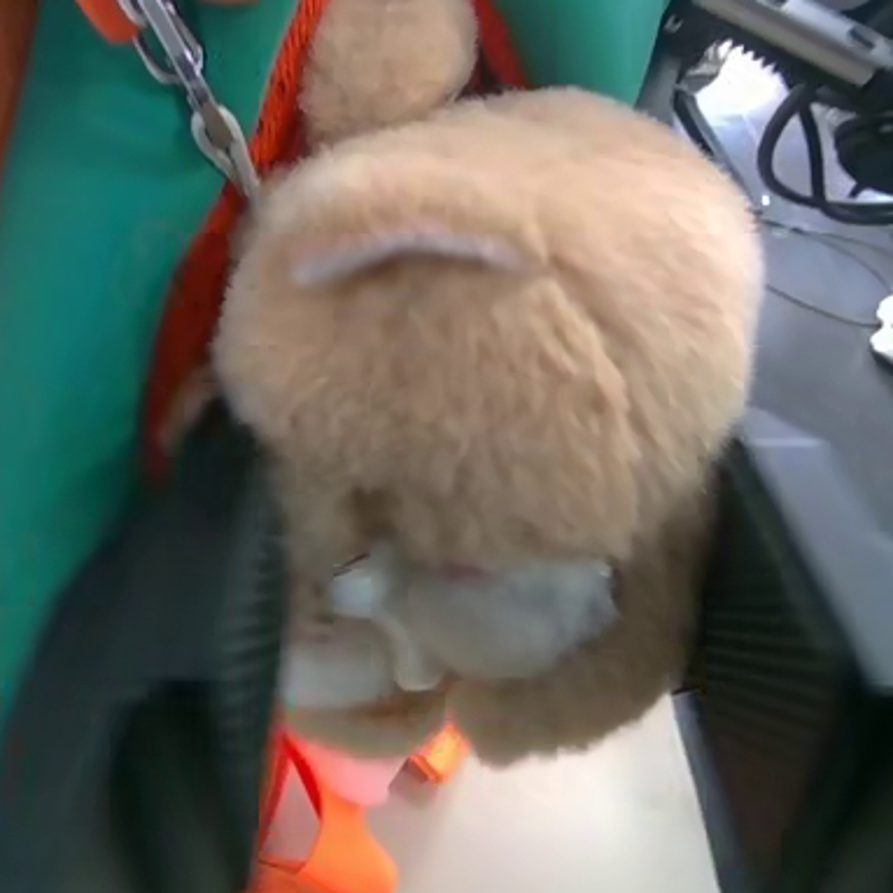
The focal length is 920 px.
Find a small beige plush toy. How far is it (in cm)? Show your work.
Pixel: (488, 332)
Edges: (223, 321), (725, 437)
Apparent span = sqrt((725 - 223)^2 + (437 - 321)^2) = 515 px
True span ≈ 4.2 cm
Depth = focal length * true span / apparent span = 920 * 4.2 / 515 = 7.5 cm
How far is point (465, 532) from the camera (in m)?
0.076
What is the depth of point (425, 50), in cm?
8.5
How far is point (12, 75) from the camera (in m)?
0.074
